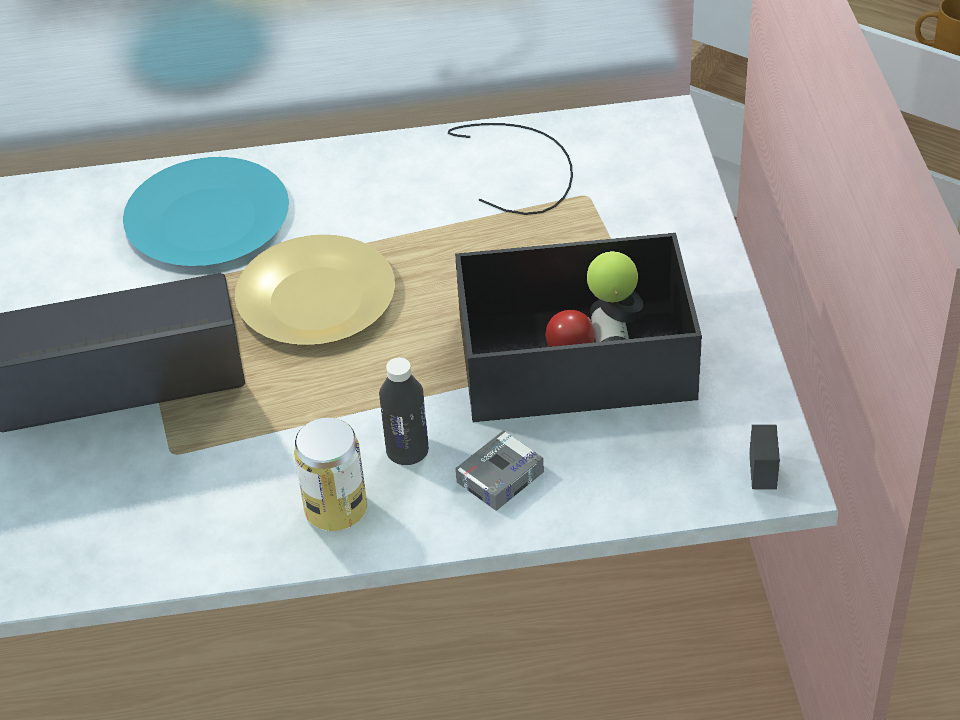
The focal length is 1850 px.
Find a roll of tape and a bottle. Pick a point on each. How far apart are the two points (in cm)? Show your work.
Roll of tape: at (623, 310), depth ≈ 247.9 cm
Bottle: at (403, 414), depth ≈ 232.2 cm
Gap in the image plane ≈ 31.8 cm
Depth gap = 247.9 - 232.2 = 15.7 cm
Distance = √(gap in the image plane² + depth gap²) = √(31.8² + 15.7²) = 35.5 cm
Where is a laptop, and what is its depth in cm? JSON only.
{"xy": [118, 362], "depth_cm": 233.5}
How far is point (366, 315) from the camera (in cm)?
257.0
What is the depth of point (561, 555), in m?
2.293
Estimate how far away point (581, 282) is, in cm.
254.3
